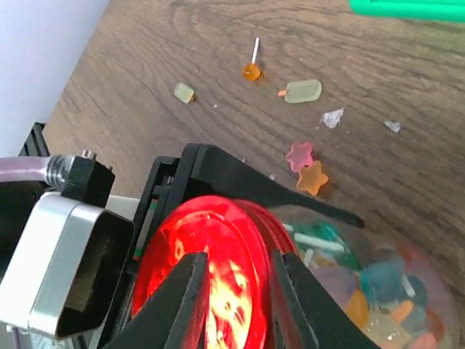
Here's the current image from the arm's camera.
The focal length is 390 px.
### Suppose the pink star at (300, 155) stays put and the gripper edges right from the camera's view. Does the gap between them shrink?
Yes

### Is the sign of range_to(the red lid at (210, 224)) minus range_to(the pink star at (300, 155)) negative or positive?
Negative

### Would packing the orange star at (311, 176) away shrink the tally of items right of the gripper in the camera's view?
Yes

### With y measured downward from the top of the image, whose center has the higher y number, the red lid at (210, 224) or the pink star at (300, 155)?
The red lid

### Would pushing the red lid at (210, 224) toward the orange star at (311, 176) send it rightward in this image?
Yes

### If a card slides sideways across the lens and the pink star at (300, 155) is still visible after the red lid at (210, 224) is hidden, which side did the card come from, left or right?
Left

